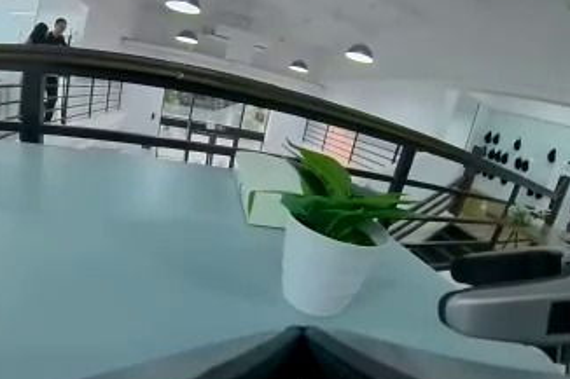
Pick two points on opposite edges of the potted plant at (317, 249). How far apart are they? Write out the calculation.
True size ≈ 13.4 cm
Edges: (291, 301), (352, 183)
Apparent size = sqrt((352 - 291)^2 + (301 - 183)^2) = 133 px
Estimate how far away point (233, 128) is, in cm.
758.6
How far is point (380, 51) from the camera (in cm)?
526.6
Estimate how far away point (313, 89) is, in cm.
711.1
